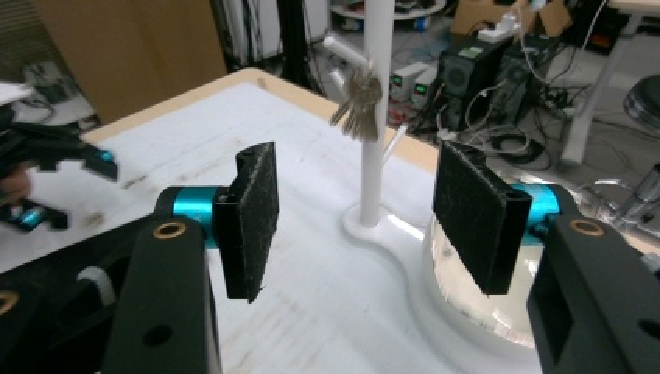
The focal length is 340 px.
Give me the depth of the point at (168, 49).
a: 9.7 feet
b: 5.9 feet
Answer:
b
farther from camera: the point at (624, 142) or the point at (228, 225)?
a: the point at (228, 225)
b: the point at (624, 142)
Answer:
b
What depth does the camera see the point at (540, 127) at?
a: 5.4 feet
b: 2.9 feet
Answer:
a
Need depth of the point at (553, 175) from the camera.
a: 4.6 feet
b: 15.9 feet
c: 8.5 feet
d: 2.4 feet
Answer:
a
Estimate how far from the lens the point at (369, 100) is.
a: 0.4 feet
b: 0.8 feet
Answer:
b
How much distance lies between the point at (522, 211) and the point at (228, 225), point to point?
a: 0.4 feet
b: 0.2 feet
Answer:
b
